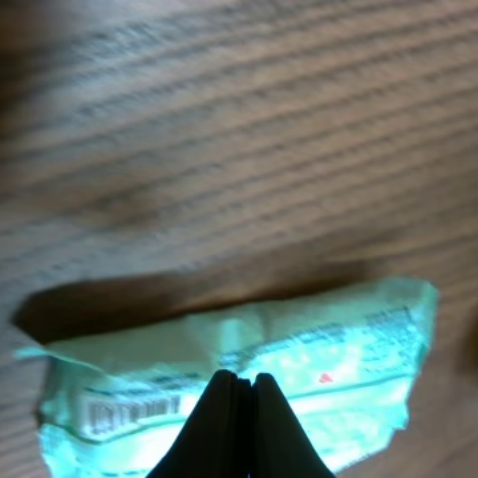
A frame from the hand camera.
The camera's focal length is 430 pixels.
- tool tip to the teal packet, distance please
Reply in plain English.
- Estimated at 4.4 centimetres.
